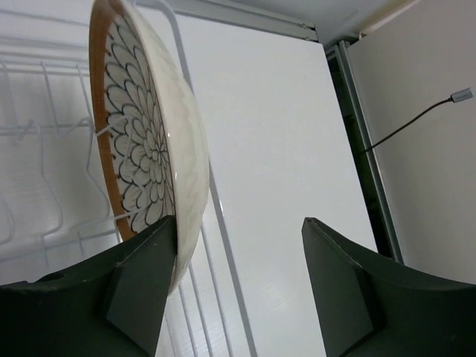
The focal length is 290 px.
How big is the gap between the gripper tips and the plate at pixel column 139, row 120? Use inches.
4.9 in, roughly.
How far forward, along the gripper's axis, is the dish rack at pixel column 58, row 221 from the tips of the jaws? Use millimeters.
74 mm from the fingertips.
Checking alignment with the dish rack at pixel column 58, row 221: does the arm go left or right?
Left, judging by the image.
